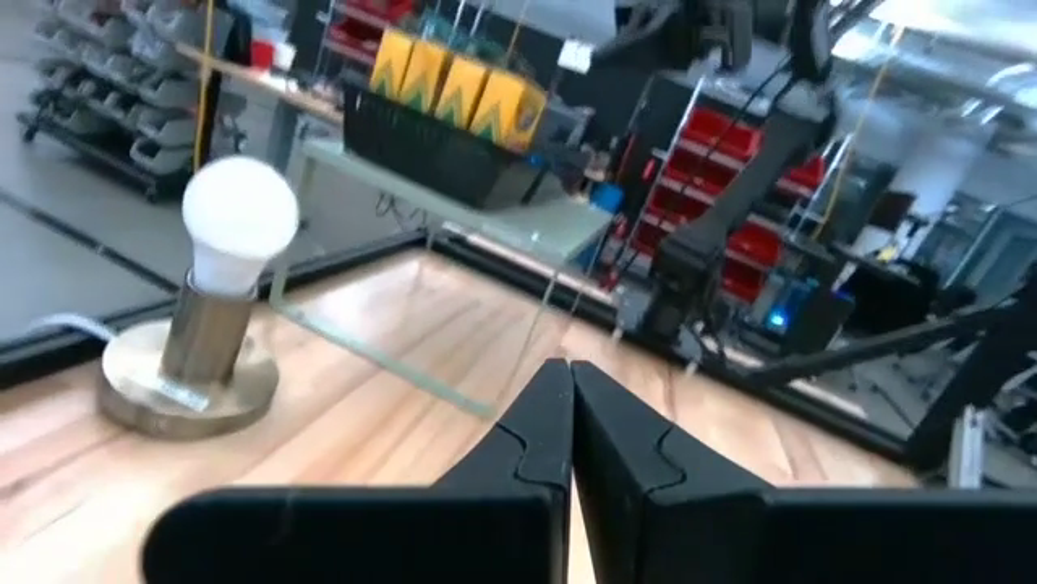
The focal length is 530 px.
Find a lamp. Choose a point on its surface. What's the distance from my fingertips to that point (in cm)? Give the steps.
Where the fingertips would meet: pixel (571, 388), depth: about 11.0 cm
Lamp: pixel (188, 372), depth: about 30.8 cm
Ahead = object depth - fingertip depth = 30.8 - 11.0 = 19.8 cm
Right of the fingertips: about -20.8 cm
Down from the fingertips: about 2.6 cm
Distance = sqrt(ahead^2 + right^2 + down^2) = sqrt(19.8^2 + (-20.8)^2 + 2.6^2) = 28.8 cm
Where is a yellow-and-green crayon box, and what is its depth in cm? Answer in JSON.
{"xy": [397, 41], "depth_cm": 38.6}
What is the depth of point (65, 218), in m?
2.12
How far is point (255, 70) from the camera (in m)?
2.27
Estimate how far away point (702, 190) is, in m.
3.84
